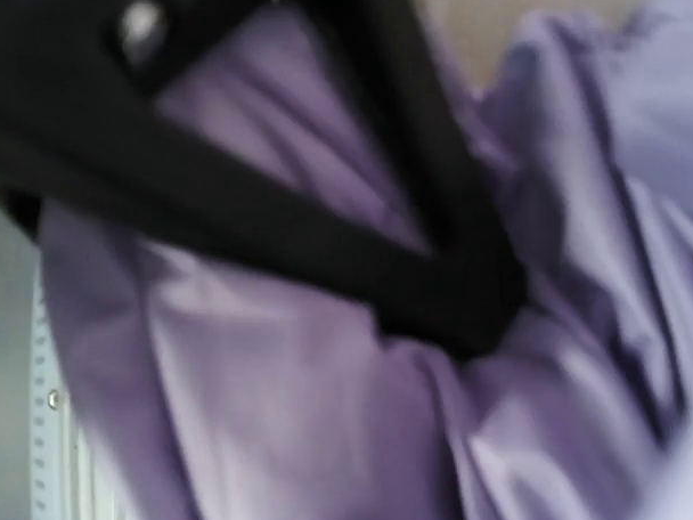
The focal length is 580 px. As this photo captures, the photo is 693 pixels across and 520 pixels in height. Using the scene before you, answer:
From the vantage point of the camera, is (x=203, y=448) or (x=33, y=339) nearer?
(x=203, y=448)

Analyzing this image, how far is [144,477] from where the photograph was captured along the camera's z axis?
0.073 m

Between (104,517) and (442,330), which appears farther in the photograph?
(104,517)

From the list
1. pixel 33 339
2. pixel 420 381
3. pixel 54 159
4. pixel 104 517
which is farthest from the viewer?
pixel 33 339

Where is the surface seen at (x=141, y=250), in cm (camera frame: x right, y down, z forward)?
(-2.9, -0.1, 8.0)

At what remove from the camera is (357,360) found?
76mm

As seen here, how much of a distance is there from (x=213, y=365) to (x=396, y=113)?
0.043 metres

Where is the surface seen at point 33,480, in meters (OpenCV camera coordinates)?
(-0.173, 0.122, 0.287)

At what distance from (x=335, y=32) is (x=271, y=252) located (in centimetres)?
3.7

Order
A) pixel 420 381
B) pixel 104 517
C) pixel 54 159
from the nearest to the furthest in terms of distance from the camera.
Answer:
pixel 54 159, pixel 420 381, pixel 104 517

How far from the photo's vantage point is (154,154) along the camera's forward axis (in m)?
0.063

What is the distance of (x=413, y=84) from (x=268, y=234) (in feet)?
0.102

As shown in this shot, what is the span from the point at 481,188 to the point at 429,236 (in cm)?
1.1

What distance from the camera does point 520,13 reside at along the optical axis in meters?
0.114

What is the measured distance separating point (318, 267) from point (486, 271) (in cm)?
2.8

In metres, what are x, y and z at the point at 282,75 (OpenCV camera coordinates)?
(-0.010, -0.027, 0.084)

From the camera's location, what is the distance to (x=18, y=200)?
0.092 m

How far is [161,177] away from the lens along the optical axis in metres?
0.064

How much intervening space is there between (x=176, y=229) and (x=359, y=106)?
0.036 metres

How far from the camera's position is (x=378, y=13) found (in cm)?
7.8

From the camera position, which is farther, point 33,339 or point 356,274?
point 33,339

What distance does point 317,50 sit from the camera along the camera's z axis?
0.088m

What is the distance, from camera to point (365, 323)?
0.255 feet
